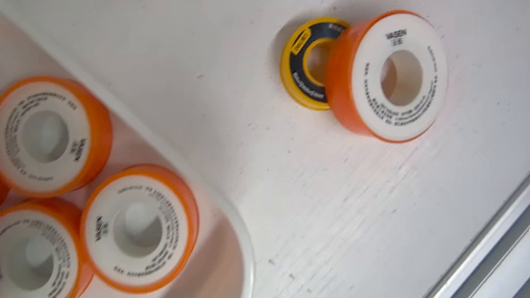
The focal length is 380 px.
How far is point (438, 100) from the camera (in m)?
0.227
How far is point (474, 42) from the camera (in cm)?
25.4
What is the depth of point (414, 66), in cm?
22.3
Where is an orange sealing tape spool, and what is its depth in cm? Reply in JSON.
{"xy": [141, 214], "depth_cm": 25.2}
